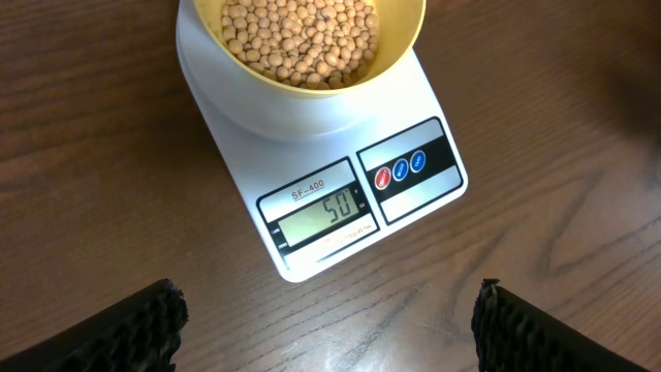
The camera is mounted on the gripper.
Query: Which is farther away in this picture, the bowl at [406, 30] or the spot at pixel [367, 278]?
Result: The spot at pixel [367, 278].
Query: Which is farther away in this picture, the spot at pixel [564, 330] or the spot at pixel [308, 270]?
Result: The spot at pixel [308, 270].
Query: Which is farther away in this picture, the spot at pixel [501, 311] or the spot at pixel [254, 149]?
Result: The spot at pixel [254, 149].
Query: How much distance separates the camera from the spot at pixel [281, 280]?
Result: 23.3 cm.
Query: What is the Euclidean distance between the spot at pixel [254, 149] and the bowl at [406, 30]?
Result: 11.4 cm.
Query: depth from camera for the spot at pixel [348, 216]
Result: 22.7 cm.
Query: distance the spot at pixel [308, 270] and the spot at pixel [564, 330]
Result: 16.7 cm.
